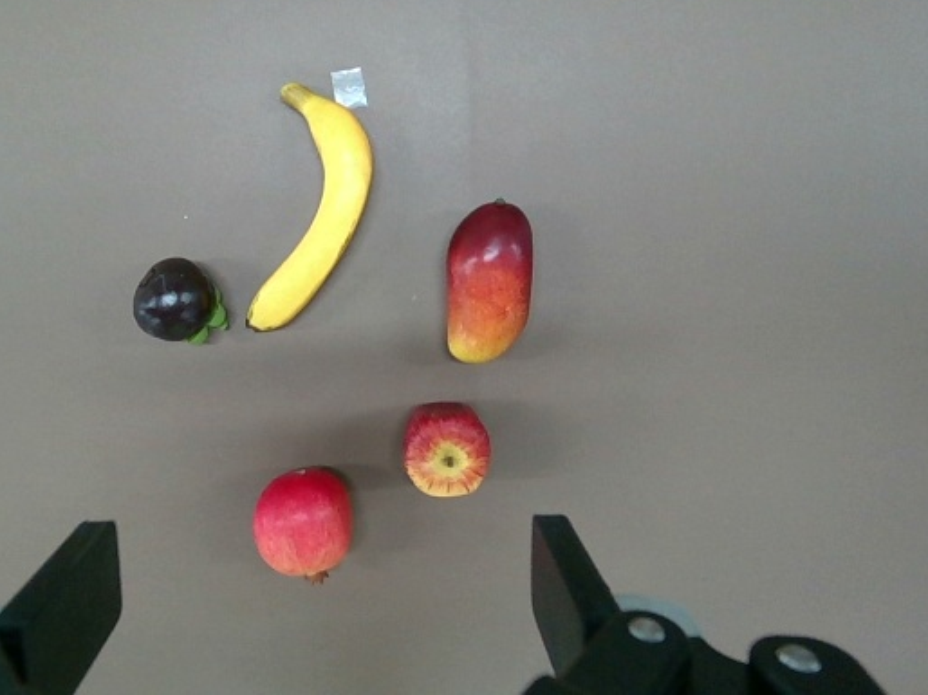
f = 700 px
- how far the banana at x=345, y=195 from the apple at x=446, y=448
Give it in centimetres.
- 19.8 cm
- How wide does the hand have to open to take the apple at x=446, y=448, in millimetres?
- 63 mm
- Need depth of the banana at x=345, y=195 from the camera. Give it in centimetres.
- 51.7 cm
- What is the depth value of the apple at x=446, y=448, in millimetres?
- 507 mm
